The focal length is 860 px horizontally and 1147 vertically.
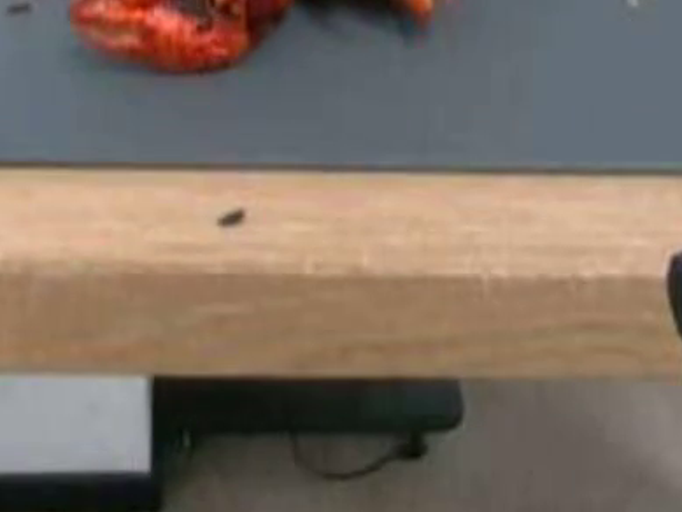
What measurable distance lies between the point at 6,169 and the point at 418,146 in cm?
9.4

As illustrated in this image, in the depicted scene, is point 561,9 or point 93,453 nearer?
point 561,9

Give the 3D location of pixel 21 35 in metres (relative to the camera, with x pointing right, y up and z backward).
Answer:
(-0.088, 0.046, -0.227)

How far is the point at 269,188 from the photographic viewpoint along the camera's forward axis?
0.186 meters

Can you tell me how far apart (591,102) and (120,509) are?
3.205 ft

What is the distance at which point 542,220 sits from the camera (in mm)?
188

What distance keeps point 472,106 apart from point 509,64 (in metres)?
0.028

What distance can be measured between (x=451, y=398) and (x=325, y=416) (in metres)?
0.184

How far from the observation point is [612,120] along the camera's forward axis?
22.4 cm

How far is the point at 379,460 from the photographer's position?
1.225 m

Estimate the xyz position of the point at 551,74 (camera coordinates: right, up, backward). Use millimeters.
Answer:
(56, 37, -239)

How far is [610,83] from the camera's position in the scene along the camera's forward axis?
0.239m

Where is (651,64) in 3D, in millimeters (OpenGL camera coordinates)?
(86, 41, -251)

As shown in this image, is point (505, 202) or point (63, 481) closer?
point (505, 202)

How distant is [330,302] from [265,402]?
1.079m

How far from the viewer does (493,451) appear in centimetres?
126.6

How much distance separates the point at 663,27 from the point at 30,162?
0.192 meters

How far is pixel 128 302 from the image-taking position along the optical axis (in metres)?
0.165

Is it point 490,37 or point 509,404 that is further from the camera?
point 509,404

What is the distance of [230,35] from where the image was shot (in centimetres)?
21.9

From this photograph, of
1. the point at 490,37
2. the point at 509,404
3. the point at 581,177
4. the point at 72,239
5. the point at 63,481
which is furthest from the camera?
the point at 509,404

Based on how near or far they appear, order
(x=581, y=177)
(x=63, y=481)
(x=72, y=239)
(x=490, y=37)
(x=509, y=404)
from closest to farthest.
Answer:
(x=72, y=239)
(x=581, y=177)
(x=490, y=37)
(x=63, y=481)
(x=509, y=404)

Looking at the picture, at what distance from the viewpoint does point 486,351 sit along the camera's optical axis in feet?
0.587
